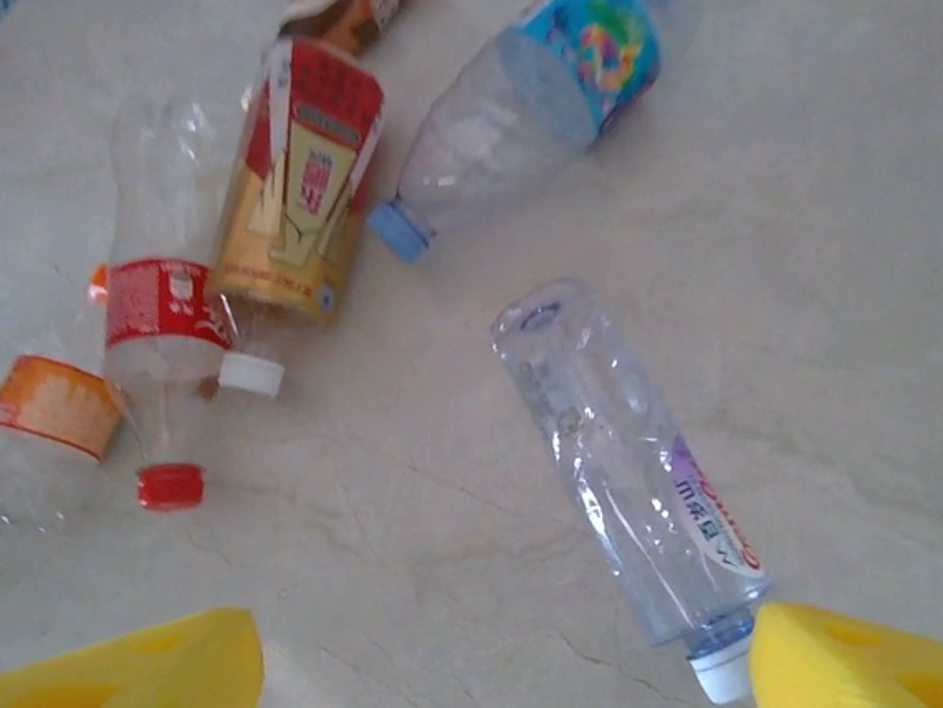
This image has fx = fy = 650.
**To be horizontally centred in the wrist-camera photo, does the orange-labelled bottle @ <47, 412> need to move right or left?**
right

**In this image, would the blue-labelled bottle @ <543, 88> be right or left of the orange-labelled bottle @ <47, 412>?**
right

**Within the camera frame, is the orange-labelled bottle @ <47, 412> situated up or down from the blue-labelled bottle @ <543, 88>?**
down

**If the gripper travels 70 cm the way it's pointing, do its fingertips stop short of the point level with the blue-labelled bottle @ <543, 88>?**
No.

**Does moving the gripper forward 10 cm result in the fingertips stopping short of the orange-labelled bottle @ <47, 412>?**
Yes.

